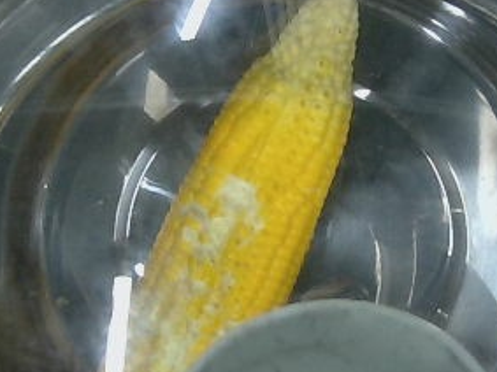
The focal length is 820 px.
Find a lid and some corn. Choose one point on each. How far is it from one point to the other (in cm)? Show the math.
Lid: pixel (72, 123), depth ≈ 24.7 cm
Corn: pixel (237, 230), depth ≈ 25.5 cm
Offset in the image plane ≈ 6.0 cm
Depth offset = 25.5 - 24.7 = 0.8 cm
Distance = √(offset in the image plane² + depth offset²) = √(6.0² + 0.8²) = 6.1 cm
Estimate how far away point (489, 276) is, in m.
0.292
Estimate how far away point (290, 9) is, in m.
0.245
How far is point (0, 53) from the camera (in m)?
0.208
